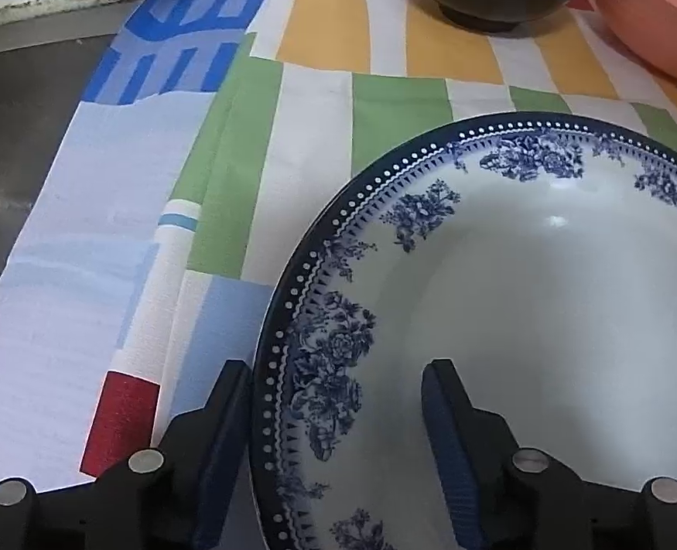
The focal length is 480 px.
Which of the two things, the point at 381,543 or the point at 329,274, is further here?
the point at 329,274

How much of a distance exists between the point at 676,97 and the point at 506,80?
110mm

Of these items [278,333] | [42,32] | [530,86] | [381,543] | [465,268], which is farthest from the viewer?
[42,32]

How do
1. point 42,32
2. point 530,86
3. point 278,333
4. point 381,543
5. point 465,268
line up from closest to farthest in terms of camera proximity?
point 381,543
point 278,333
point 465,268
point 530,86
point 42,32

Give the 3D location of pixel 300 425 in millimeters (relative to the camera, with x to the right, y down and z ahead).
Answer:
(-9, 35, 106)

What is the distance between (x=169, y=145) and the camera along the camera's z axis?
17.9 centimetres

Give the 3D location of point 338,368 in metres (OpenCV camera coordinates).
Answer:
(0.000, 0.023, 0.115)

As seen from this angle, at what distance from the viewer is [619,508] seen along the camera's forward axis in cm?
6.7

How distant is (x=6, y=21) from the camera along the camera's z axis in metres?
0.289

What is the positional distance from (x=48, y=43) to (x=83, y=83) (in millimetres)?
79

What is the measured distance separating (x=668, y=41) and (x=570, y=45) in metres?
0.059

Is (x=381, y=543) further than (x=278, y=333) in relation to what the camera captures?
No

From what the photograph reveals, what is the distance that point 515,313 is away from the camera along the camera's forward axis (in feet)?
0.438

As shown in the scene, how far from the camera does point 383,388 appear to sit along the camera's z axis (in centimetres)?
11.6

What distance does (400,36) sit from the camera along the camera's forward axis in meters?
0.217

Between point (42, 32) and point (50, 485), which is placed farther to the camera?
point (42, 32)

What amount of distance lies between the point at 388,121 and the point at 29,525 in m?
0.175

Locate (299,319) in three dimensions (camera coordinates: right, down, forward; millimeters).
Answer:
(-10, 11, 119)

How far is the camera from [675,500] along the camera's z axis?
60 millimetres

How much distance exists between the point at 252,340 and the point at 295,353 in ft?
0.070

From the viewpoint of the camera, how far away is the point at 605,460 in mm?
112

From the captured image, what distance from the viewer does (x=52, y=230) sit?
16.4 cm

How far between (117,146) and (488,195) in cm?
15.3
